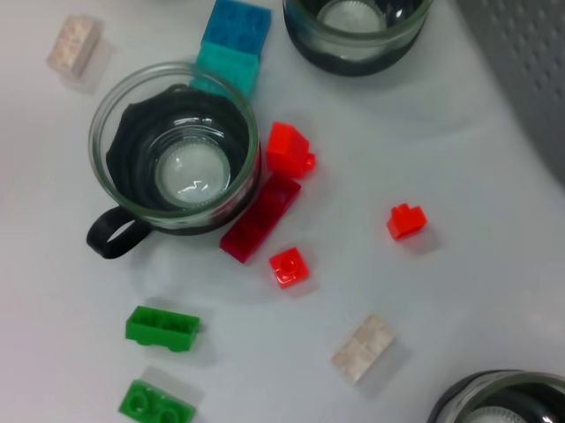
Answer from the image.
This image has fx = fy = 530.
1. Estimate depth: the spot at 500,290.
around 27.6 centimeters
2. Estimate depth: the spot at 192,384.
around 26.6 centimeters
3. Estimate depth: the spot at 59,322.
around 27.5 centimeters
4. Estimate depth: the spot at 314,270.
around 28.0 centimeters
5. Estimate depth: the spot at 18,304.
around 27.8 centimeters
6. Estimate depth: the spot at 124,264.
around 28.2 centimeters
